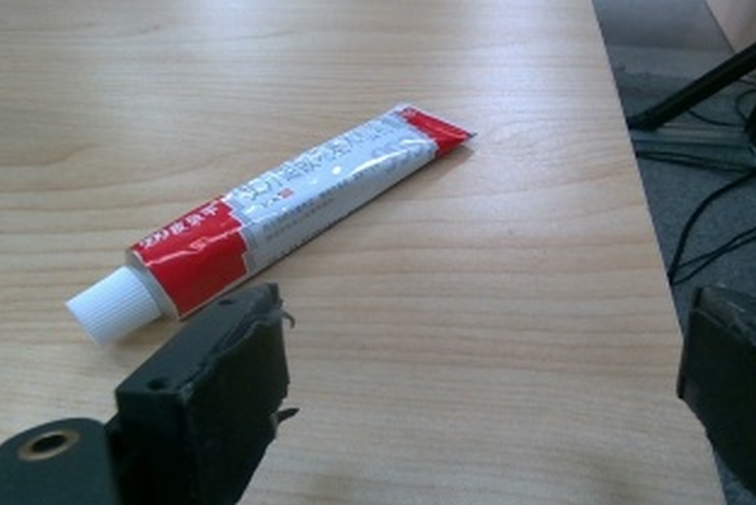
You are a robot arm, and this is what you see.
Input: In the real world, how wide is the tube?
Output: 2.3cm.
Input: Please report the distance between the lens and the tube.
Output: 14.6cm.
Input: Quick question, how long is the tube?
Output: 12.7cm.
